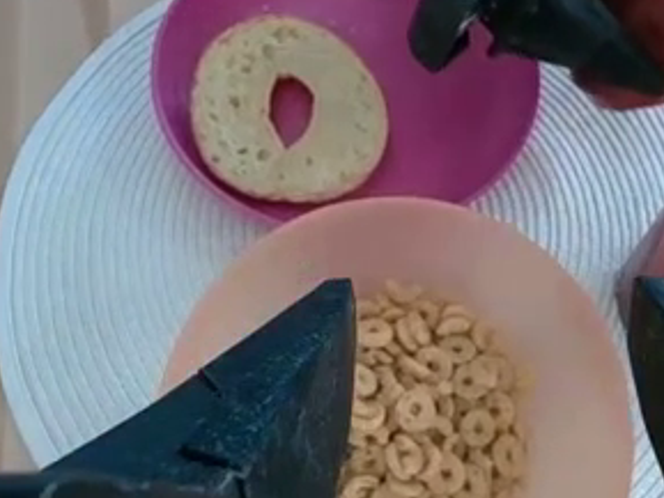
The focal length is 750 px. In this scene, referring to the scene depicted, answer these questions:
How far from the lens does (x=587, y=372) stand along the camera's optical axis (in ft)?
0.964

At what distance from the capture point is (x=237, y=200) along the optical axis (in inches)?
13.84

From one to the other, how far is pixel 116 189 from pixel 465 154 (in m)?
0.171

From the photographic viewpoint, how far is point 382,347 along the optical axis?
318mm

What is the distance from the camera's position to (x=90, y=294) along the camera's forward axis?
36.2 centimetres

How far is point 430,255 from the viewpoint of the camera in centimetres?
32.0

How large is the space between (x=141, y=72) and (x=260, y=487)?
14.58 inches

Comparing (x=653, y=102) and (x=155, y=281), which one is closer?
(x=653, y=102)

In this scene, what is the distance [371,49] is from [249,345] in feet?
1.135

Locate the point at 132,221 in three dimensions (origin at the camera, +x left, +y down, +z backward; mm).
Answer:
(93, -14, -376)

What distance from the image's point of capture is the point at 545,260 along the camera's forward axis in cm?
29.8

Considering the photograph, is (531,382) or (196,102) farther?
(196,102)

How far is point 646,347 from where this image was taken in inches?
3.81

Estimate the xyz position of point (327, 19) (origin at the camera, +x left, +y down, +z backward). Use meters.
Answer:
(0.002, -0.127, -0.415)

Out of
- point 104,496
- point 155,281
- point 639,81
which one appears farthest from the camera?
point 155,281

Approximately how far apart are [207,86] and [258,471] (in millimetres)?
332

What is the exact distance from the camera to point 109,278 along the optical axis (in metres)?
0.365

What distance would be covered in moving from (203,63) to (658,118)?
245 millimetres

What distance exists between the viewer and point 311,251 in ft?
1.019

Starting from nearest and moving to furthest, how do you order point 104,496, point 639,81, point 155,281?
1. point 104,496
2. point 639,81
3. point 155,281

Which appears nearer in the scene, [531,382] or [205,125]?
[531,382]

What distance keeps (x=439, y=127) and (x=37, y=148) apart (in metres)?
0.199

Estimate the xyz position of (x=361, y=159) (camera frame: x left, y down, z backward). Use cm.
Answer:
(-1.5, -4.3, -36.4)
